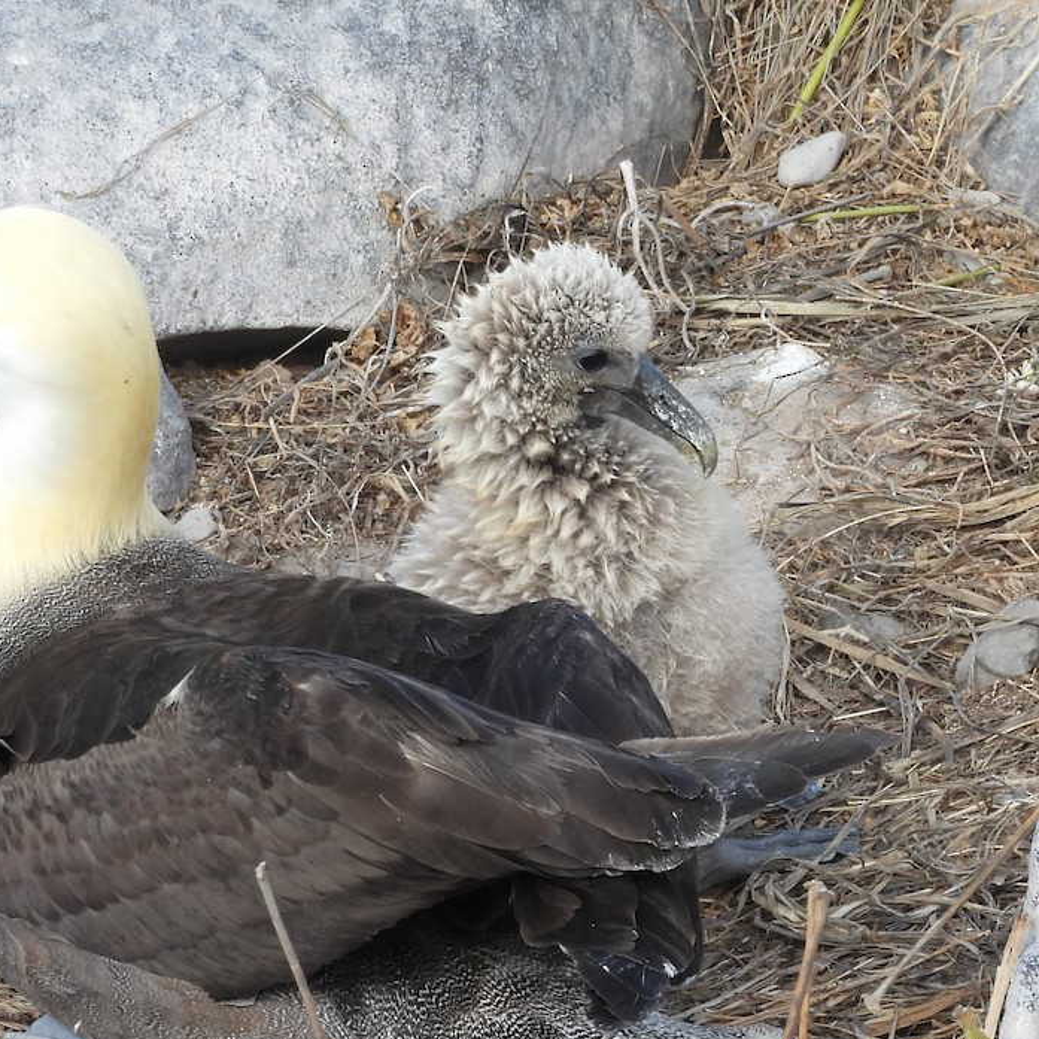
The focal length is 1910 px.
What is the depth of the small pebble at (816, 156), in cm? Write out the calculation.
Endpoints: (776, 175), (847, 143)
Real size ≈ 23.9 cm
Size in the image = √((847 - 776)² + (175 - 143)²) = 78 px
Depth = focal length × real size / size in the image = 1910 × 23.9 / 78 = 585.2 cm
